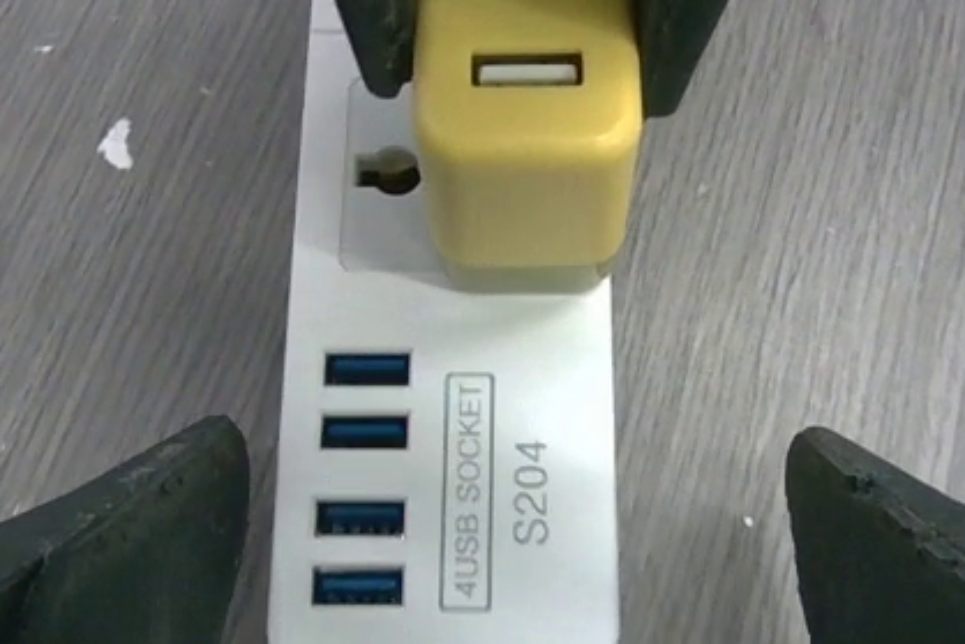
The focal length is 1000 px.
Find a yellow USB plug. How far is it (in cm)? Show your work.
Location: (529, 61)
Edges: (414, 76), (640, 76)
Size in the image = 640 − 414 = 226 px
True size ≈ 2.5 cm
Distance = focal length × true size / size in the image = 1000 × 2.5 / 226 = 11.1 cm
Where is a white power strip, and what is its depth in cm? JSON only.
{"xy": [442, 568], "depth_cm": 13.7}
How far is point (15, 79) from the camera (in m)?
0.19
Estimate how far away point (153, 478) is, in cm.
11.7
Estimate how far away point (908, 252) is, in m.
0.18
